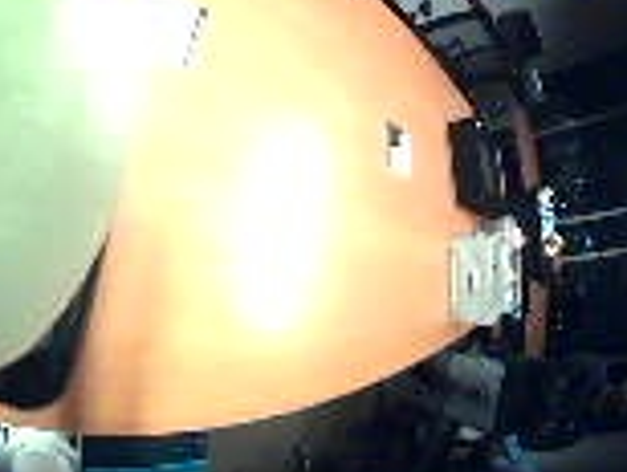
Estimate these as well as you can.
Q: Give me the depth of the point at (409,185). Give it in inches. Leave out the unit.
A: 39.4
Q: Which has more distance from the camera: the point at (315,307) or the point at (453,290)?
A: point at (453,290)
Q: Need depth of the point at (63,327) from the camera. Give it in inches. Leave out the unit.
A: 11.3
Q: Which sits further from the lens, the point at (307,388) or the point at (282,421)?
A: point at (282,421)
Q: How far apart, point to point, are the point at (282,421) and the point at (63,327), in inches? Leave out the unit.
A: 62.5
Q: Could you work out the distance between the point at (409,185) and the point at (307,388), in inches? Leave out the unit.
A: 26.9
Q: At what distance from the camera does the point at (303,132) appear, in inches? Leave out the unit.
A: 25.9
